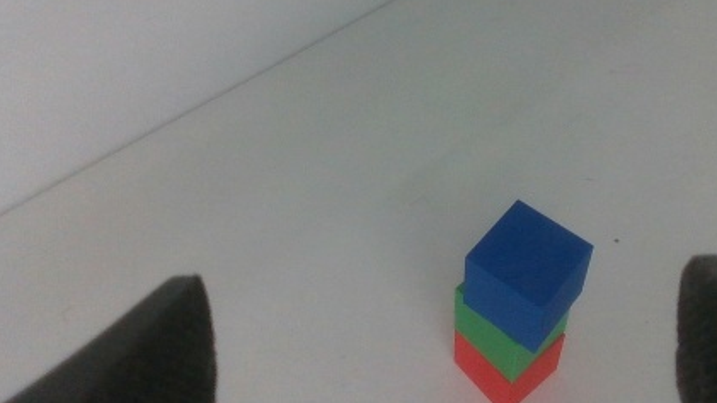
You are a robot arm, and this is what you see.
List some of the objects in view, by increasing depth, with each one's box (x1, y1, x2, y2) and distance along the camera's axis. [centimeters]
- blue cube: [465, 201, 593, 352], 39.2 cm
- green cube: [455, 284, 569, 383], 44.0 cm

